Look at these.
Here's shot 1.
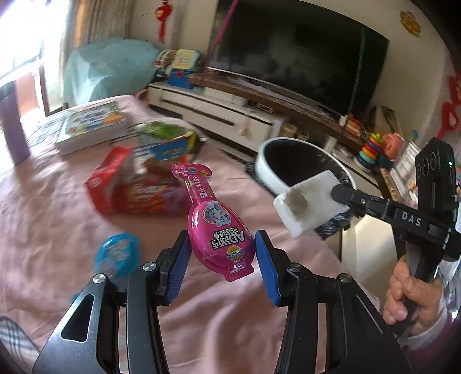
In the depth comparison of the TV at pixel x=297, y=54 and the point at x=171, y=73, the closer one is the TV at pixel x=297, y=54.
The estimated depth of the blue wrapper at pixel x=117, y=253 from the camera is 14.0 cm.
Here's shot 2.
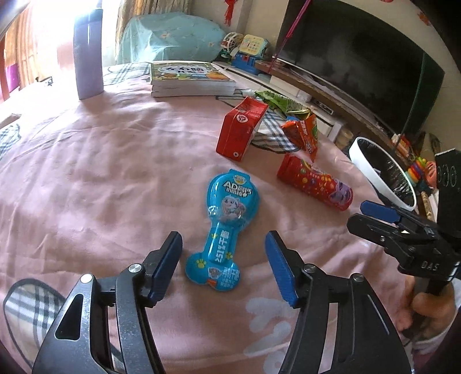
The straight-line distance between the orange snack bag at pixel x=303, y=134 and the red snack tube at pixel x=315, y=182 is 8.0 cm.
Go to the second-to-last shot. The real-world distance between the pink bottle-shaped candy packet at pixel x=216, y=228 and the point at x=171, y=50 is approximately 171.0 cm.
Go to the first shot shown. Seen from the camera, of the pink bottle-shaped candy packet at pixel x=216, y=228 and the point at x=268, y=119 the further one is the point at x=268, y=119.
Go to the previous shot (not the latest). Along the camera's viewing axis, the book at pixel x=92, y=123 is 27.7 cm out.
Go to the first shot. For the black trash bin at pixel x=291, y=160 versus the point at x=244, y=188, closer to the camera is the point at x=244, y=188.
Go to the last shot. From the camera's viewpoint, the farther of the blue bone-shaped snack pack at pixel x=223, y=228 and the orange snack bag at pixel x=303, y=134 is the orange snack bag.
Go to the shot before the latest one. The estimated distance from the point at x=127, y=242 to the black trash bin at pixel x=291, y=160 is 35.8 cm.
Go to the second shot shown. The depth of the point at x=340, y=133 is 89.3 cm.
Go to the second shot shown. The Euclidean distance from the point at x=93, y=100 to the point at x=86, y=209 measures 25.0 cm.
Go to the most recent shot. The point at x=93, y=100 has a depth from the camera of 23.6 cm.
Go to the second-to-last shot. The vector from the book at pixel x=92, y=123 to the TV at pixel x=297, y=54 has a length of 117.6 cm.
